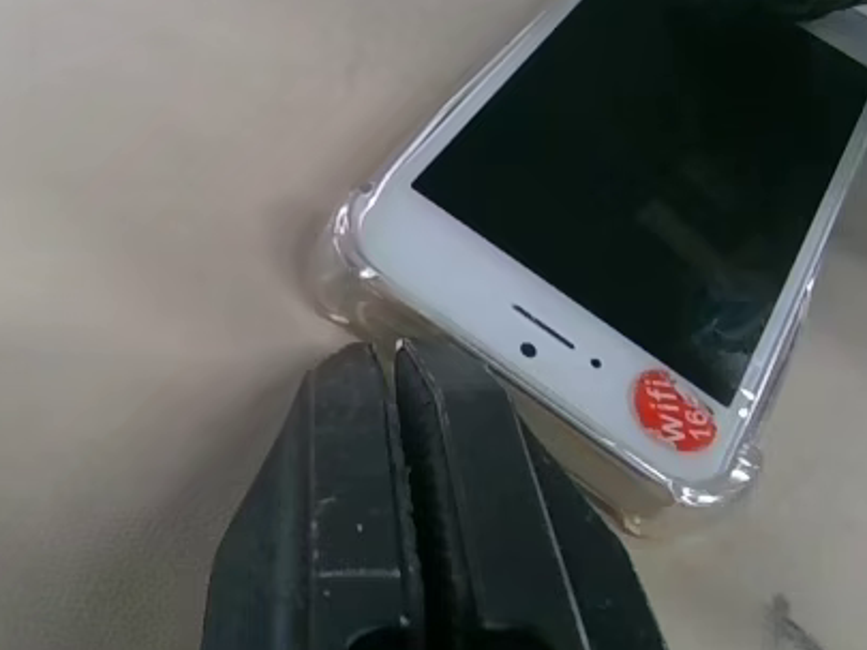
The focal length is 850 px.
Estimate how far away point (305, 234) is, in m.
0.120
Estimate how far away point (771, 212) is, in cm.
13.2
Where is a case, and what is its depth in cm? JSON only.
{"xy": [649, 501], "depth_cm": 10.5}
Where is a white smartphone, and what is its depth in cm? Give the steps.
Position in the image: (611, 212)
Opposite edges: (466, 88), (813, 274)
Apparent size = sqrt((813 - 466)^2 + (274 - 88)^2) = 394 px
Physical size: about 6.1 cm
Distance = focal length * physical size / apparent size = 850 * 6.1 / 394 = 13.2 cm
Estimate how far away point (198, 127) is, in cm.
11.9
